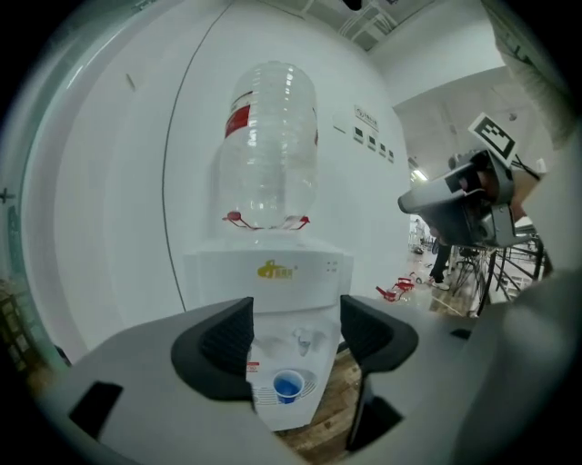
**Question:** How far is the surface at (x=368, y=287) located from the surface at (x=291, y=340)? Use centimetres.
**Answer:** around 72.4 cm

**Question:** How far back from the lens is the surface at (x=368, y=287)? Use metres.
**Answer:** around 0.772 m

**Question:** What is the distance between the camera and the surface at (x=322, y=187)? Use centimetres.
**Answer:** around 58.8 cm

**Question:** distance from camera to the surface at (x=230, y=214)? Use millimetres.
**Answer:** around 264 mm

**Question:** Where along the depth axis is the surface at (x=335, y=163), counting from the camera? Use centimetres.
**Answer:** around 61.2 cm

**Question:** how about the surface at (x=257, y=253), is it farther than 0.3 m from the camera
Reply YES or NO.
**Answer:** NO

